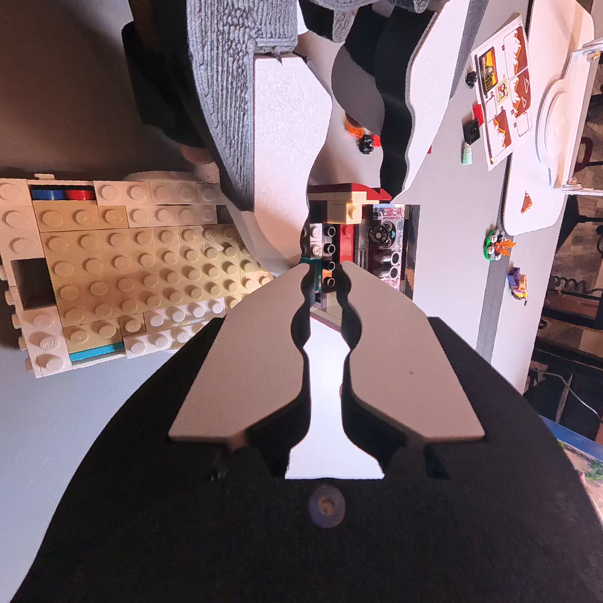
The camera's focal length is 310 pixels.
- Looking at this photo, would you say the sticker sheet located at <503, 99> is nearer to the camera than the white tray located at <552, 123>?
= Yes
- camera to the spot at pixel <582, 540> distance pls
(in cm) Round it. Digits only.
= 5
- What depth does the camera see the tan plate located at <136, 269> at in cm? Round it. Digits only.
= 12
